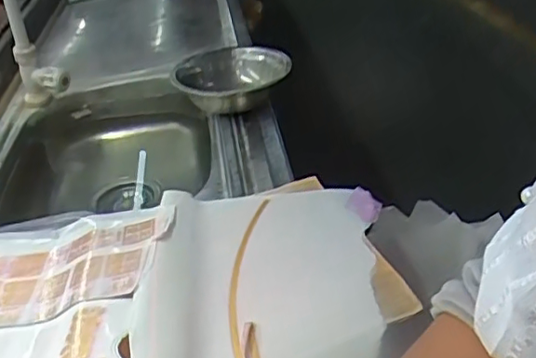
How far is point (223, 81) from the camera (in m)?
0.84
